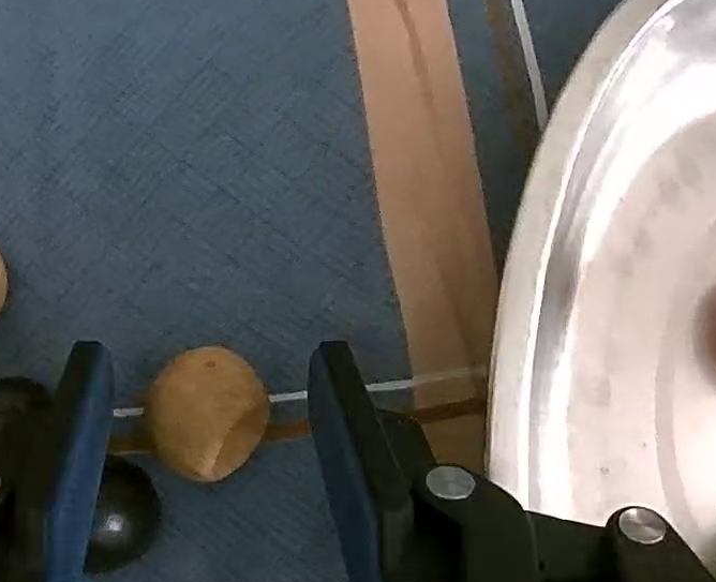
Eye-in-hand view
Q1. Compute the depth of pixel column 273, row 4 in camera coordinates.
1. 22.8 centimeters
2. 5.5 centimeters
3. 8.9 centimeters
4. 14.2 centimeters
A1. 4

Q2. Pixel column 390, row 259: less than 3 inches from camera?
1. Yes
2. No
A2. 2

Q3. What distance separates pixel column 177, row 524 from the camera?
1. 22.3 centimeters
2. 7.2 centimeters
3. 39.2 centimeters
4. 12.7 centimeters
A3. 4

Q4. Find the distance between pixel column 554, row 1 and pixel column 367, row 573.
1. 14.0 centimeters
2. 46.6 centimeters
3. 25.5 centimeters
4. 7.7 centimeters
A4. 1

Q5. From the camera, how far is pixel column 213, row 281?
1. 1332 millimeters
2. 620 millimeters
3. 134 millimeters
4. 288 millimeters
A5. 3

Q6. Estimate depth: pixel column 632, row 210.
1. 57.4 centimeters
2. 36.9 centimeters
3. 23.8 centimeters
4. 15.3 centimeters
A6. 4

